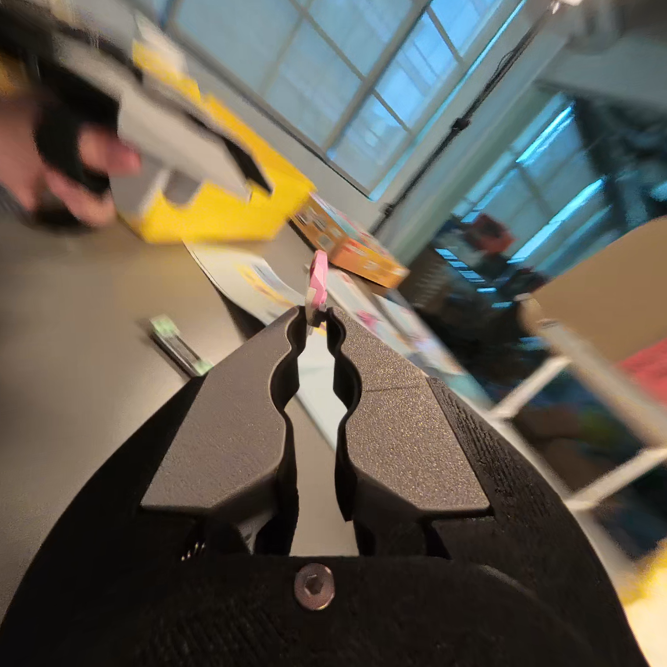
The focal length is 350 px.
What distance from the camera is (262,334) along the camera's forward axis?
11.3 cm

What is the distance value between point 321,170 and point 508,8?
2059 mm

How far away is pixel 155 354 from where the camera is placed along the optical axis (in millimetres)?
212

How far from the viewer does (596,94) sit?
290.8 cm

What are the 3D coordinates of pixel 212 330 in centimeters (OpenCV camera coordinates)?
(-9.5, -0.1, 27.1)

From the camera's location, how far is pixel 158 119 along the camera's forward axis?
0.517 ft

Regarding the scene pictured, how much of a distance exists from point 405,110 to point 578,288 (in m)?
3.551

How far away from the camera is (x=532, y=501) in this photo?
0.217 ft

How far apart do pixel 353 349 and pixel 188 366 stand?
0.147m

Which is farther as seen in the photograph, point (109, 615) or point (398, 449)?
point (398, 449)

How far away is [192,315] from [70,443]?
0.138 metres

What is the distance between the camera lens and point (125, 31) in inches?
86.12

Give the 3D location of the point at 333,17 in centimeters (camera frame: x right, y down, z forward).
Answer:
(-0.9, -235.5, 270.7)

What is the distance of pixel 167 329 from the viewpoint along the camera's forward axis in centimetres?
22.6

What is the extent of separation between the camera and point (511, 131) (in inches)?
138.99

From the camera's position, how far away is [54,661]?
4.1 cm

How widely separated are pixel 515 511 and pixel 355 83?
3.694 meters

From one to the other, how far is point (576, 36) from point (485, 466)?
163.64 inches

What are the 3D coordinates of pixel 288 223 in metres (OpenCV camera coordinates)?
(-0.092, -0.214, 0.697)

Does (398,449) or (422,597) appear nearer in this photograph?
(422,597)
